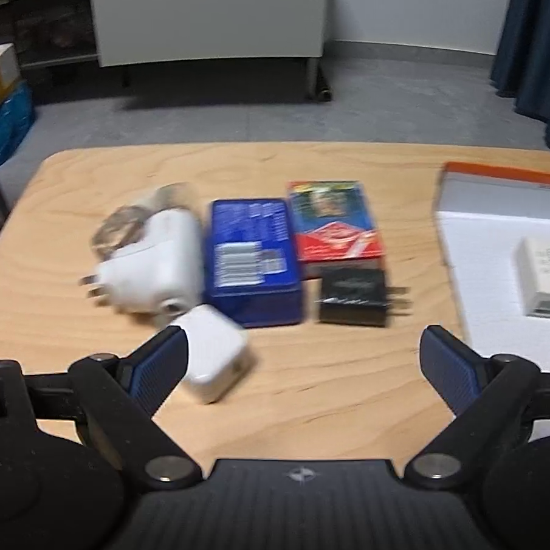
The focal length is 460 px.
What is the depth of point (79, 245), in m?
0.309
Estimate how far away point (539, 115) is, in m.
1.371
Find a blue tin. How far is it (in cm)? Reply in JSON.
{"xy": [254, 268], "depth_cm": 26.3}
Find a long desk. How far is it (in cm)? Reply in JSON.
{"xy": [210, 10], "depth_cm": 98.9}
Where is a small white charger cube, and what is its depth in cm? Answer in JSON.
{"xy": [213, 353], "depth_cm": 22.2}
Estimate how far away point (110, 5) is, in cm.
93.3
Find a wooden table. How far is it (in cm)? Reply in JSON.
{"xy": [356, 417], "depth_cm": 22.9}
